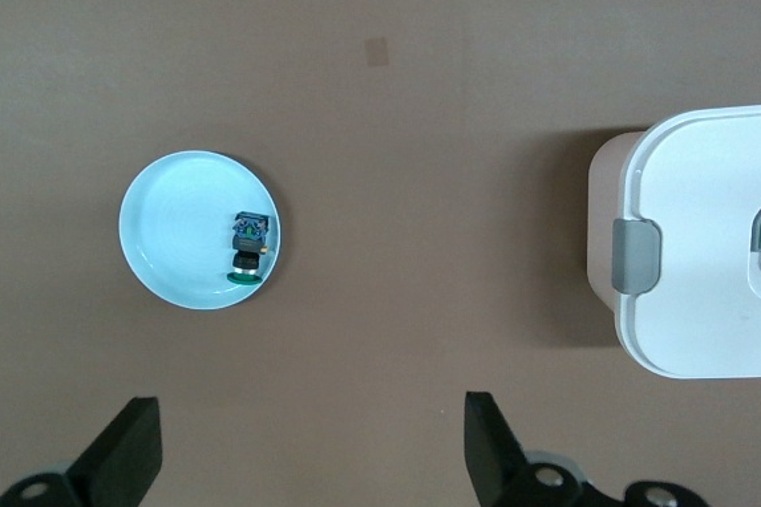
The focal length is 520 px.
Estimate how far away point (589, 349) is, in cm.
60.8
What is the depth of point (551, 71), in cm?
55.6
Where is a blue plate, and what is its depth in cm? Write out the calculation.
Location: (179, 209)
Edges: (199, 151), (199, 308)
Span in the image = 308 - 151 = 157 px
Real span ≈ 18.1 cm
Distance from the camera = focal length * real span / span in the image = 520 * 18.1 / 157 = 59.9 cm
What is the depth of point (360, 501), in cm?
65.2
